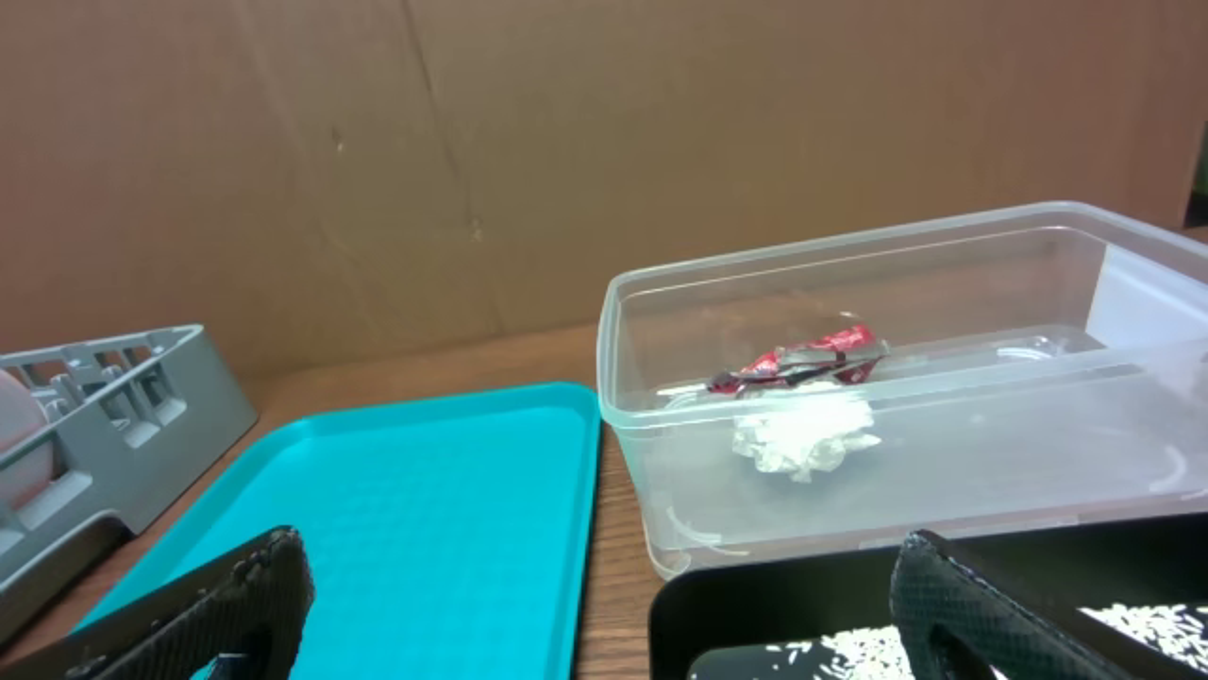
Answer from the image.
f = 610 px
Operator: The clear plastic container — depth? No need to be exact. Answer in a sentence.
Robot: The estimated depth of the clear plastic container from the camera is 0.25 m.
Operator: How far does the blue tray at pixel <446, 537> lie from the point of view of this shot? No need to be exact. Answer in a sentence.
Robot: The camera is separated from the blue tray at pixel <446, 537> by 0.38 m.
